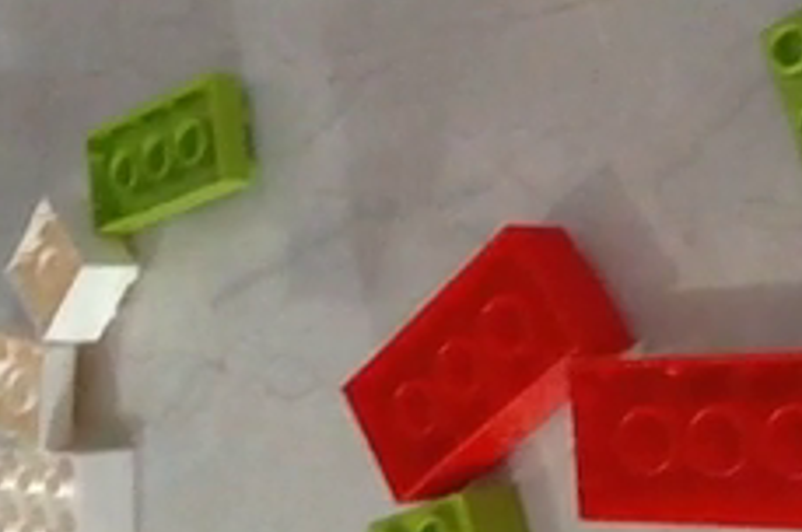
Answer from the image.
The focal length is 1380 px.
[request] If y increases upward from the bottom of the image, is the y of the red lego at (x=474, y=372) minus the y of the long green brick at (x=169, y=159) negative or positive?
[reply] Negative
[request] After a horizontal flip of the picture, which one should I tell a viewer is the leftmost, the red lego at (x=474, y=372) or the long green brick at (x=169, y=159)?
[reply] The red lego
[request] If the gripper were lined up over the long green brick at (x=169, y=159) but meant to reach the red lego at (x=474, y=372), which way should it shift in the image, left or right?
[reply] Right
